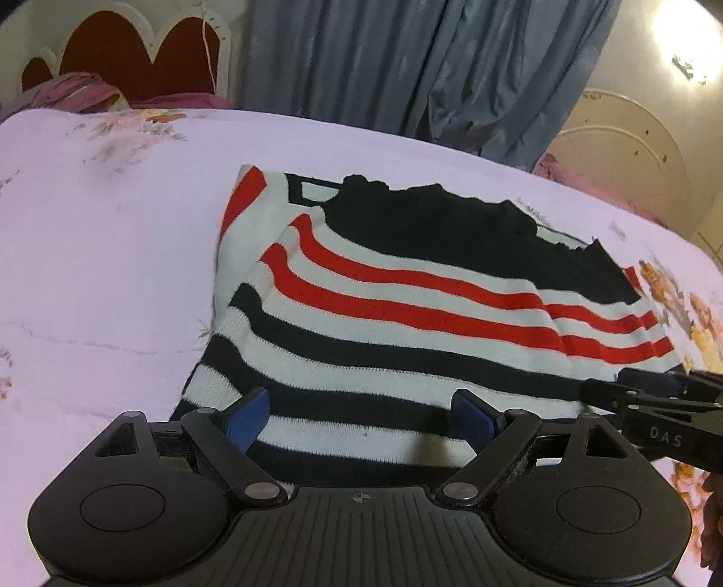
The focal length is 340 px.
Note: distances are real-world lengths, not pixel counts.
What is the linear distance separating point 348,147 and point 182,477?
0.392m

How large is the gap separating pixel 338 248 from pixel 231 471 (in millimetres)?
185

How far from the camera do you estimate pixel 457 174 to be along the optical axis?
391 mm

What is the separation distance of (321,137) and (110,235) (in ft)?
0.922

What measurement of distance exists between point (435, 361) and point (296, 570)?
153mm

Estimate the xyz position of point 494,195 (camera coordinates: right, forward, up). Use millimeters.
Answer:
(162, 376, 143)

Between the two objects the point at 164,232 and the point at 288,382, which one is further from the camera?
the point at 164,232

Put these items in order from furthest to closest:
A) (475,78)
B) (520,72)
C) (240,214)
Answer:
(475,78), (520,72), (240,214)

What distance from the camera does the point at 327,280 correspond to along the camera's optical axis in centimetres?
20.9

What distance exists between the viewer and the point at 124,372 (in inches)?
5.52

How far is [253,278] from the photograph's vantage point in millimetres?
177

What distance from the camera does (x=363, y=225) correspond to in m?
0.252

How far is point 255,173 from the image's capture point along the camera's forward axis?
242mm

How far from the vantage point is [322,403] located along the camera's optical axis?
0.159 meters

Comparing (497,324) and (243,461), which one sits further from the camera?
(497,324)

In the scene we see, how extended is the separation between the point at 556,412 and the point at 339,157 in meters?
0.324

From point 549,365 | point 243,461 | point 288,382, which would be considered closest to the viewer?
point 243,461

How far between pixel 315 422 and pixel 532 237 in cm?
30.6

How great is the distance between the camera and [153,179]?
261 millimetres

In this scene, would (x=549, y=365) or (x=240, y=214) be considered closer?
(x=549, y=365)

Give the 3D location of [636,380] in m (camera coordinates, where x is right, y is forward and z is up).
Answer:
(0.209, 0.190, -0.052)

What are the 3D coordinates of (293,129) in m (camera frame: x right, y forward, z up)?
(-0.088, 0.386, 0.236)

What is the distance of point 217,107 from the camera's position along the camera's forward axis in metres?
1.128
